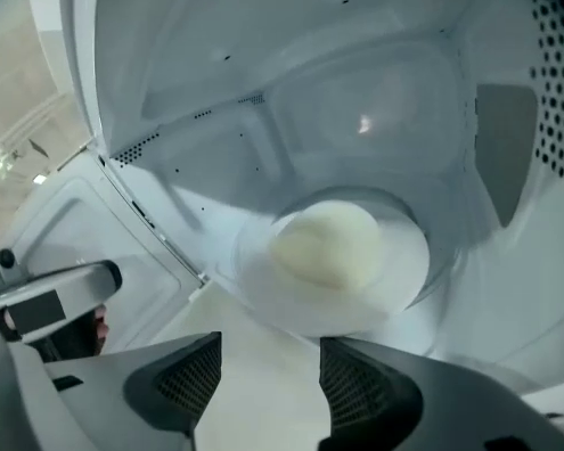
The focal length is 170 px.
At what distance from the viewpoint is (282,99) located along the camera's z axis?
0.839 ft

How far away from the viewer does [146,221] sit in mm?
176

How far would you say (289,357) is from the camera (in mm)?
134

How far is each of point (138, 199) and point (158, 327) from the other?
18.2cm

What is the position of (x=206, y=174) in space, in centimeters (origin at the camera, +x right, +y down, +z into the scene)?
(-10.8, -7.5, 23.6)

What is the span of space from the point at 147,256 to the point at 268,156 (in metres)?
0.257

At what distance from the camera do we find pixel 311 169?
0.986 feet

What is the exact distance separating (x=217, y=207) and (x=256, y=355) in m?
0.205

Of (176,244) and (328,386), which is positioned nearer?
(328,386)

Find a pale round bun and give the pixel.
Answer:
(326,243)

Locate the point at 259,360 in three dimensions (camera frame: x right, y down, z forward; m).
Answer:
(-0.022, 0.134, 0.140)

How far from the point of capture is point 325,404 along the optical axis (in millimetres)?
91

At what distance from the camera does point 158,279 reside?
197 millimetres

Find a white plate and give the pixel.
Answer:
(402, 280)

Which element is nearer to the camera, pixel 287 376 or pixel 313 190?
pixel 287 376

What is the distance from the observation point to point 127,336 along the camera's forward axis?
158 millimetres

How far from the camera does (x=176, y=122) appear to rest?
0.576 feet

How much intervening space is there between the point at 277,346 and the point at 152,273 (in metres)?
0.186

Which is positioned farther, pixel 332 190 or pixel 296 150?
pixel 296 150
